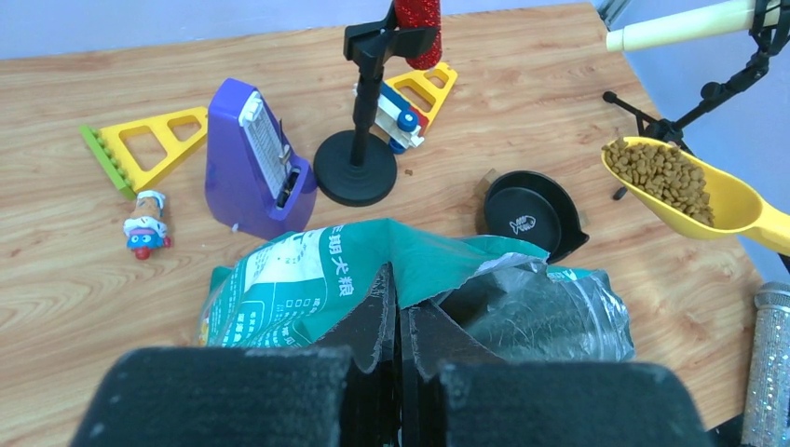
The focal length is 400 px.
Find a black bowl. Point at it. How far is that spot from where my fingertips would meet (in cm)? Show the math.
Where the fingertips would meet: pixel (398, 274), depth ≈ 14.9 cm
Black bowl: pixel (530, 213), depth ≈ 53.4 cm
Ahead = object depth − fingertip depth = 53.4 − 14.9 = 38.5 cm
Right of the fingertips ≈ 17.1 cm
Down from the fingertips ≈ -3.5 cm
Straight-line distance = √(ahead² + right² + down²) = √(38.5² + 17.1² + (-3.5)²) = 42.3 cm
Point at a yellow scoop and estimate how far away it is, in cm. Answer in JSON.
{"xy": [744, 214], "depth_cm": 30.7}
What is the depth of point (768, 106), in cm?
58.3
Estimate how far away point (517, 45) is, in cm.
68.2
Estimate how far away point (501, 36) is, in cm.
68.2
